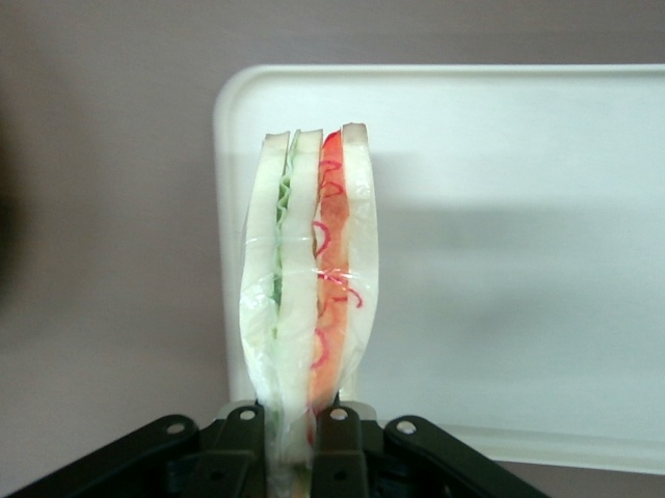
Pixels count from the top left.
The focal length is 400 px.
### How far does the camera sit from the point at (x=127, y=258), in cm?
29.2 centimetres

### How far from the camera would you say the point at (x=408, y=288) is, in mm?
274 millimetres

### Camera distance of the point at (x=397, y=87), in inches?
9.6 inches

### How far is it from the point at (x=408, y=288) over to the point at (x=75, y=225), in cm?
24.3 centimetres

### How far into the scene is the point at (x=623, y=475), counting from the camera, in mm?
293 millimetres

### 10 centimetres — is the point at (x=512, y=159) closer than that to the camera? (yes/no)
No

